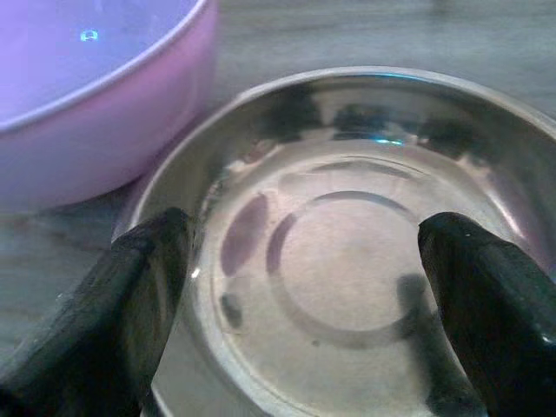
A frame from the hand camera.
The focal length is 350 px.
[request] Does the surface at (195, 309) appear closer to the camera than the surface at (478, 347) in this picture?
A) No
B) Yes
[reply] A) No
[request] Does the surface at (296, 403) appear closer to the camera than the surface at (191, 186) in this picture?
A) Yes
B) No
[reply] A) Yes
[request] Quick check: how far is the surface at (219, 162) from the surface at (478, 347)?
A) 69 mm
B) 98 mm
C) 35 mm
D) 49 mm
[reply] B) 98 mm
[request] What's the distance to the surface at (317, 102) from the camera position?
A) 136 mm
B) 218 mm
C) 85 mm
[reply] A) 136 mm
[request] How far from the camera would you say the surface at (319, 240) is?
A) 124 mm
B) 81 mm
[reply] A) 124 mm
[request] What is the distance between the camera and the surface at (219, 162)?
A) 132 mm
B) 75 mm
[reply] A) 132 mm
